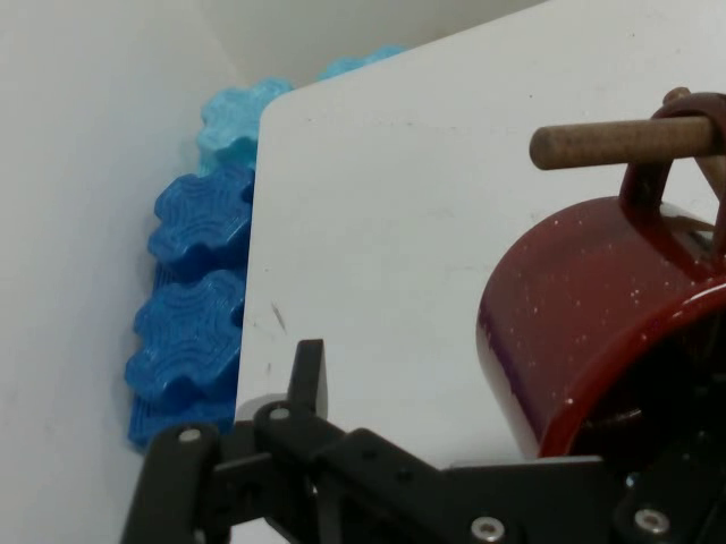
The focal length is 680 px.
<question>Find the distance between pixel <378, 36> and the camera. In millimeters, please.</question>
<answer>1102 millimeters.</answer>
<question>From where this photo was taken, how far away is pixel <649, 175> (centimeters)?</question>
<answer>19.7 centimeters.</answer>
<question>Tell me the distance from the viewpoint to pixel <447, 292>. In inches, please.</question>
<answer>20.0 inches.</answer>
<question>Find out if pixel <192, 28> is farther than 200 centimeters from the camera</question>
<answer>No.</answer>
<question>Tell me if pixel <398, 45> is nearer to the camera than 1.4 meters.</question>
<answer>Yes.</answer>
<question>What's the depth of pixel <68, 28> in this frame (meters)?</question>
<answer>0.703 meters.</answer>
